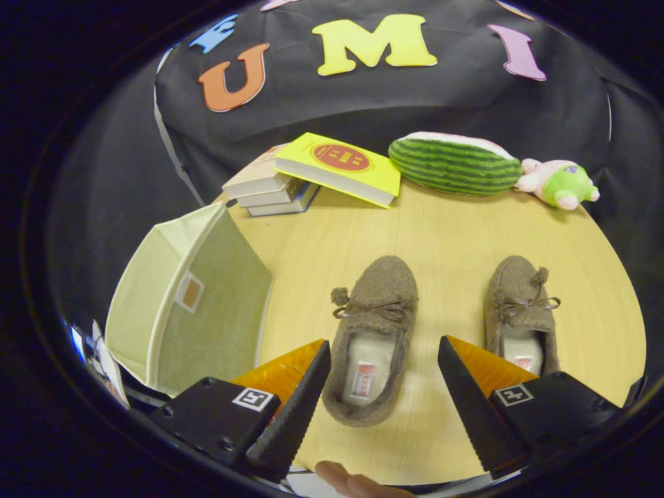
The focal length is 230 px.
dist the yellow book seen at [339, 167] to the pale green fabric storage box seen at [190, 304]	390 mm
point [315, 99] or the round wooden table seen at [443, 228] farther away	point [315, 99]
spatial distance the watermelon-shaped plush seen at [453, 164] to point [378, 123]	366 mm
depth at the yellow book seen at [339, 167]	446 mm
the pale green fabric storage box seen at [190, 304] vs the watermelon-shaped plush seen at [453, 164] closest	the pale green fabric storage box
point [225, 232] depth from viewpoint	276 mm
